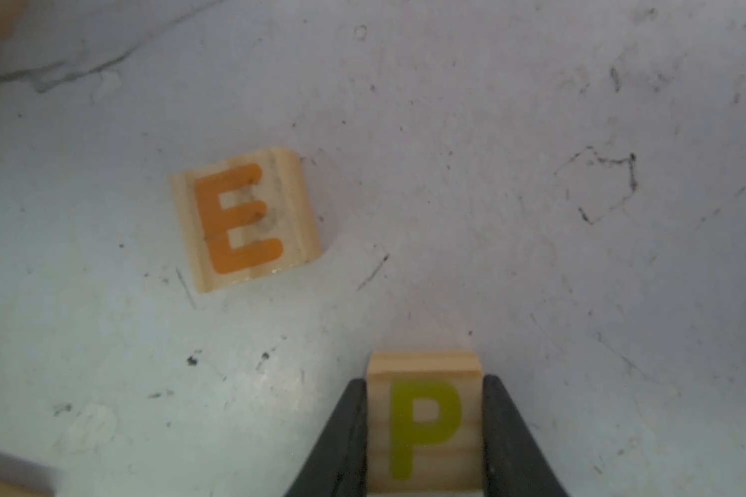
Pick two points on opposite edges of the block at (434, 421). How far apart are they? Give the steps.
Actual size: about 2.8 cm
Endpoints: (368, 422), (481, 421)
Apparent size = sqrt((481 - 368)^2 + (422 - 421)^2) = 113 px
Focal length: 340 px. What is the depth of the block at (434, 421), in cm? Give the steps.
Distance = focal length * actual size / apparent size = 340 * 2.8 / 113 = 8.4 cm
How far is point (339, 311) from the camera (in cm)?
10.0
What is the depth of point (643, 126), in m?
0.105
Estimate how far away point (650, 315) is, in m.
0.103
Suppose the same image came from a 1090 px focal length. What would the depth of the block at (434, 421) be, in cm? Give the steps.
Distance = focal length * actual size / apparent size = 1090 * 2.8 / 113 = 27.0 cm
